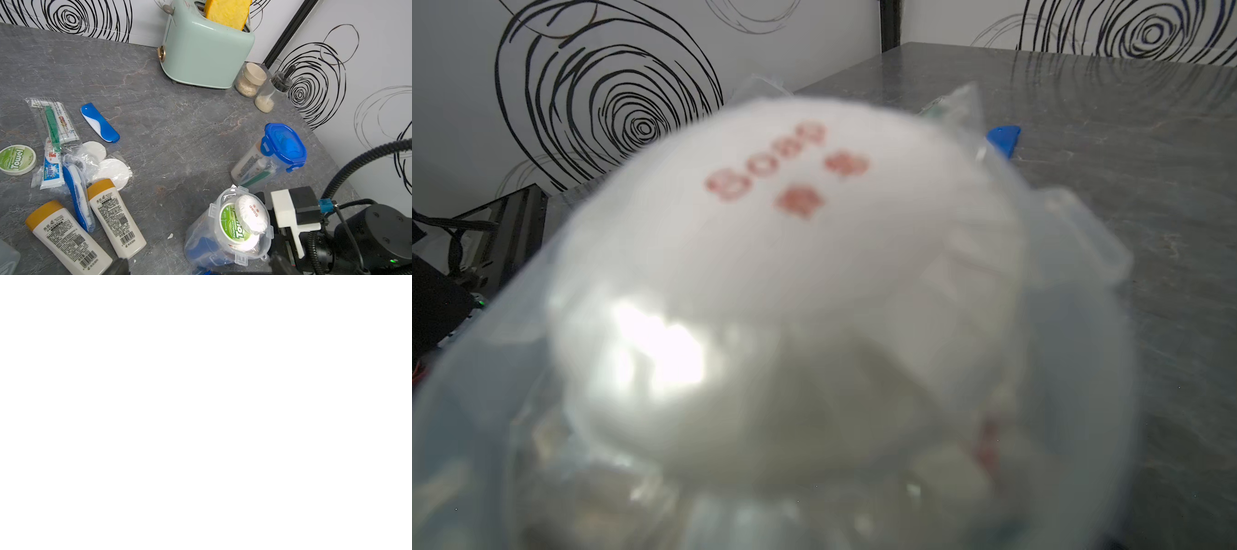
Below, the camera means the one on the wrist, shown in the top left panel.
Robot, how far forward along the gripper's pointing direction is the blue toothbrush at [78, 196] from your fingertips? 16.5 cm
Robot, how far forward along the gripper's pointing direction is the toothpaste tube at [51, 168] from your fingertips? 18.4 cm
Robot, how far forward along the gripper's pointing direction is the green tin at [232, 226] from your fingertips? 9.9 cm
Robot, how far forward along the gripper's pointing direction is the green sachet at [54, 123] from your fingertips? 24.6 cm
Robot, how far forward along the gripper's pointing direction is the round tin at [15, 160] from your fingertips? 19.0 cm
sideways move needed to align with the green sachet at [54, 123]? 24.3 cm to the left
